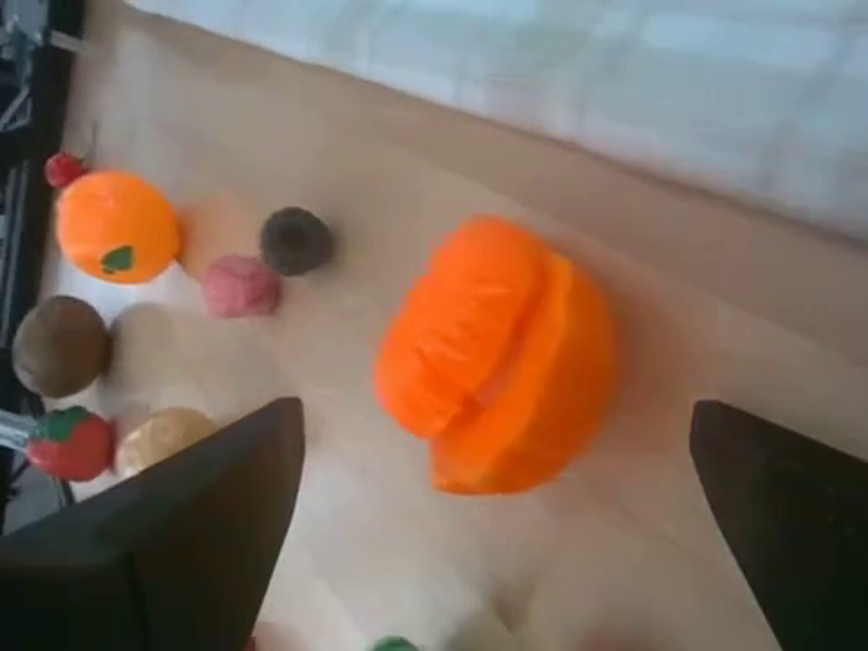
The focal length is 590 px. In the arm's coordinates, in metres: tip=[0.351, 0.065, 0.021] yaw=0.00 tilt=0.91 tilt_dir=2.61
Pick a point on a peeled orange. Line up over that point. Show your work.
Peeled orange: pixel (496, 353)
Spot straight below the gripper: (511, 419)
Error right in the image: about -0.001 m
Error up in the image: about 0.013 m
Image right, in the arm's axes = (cos(yaw), sin(yaw)) = (cos(0.00), sin(0.00)) = (1.000, 0.000)
Image up, in the arm's axes = (-sin(yaw), cos(yaw)) = (0.000, 1.000)
Move = error right * image right + error up * image up = -0.001 * (1.000, 0.000) + 0.013 * (0.000, 1.000) = (-0.001, 0.013) m
New position = tip + move = (0.351, 0.065) + (-0.001, 0.013) = (0.350, 0.078) m
Length of the move = sqrt((-0.001)^2 + 0.013^2) = 0.013 m
Lined up already (within 0.02 m)? 0.013 < 0.02, so yes
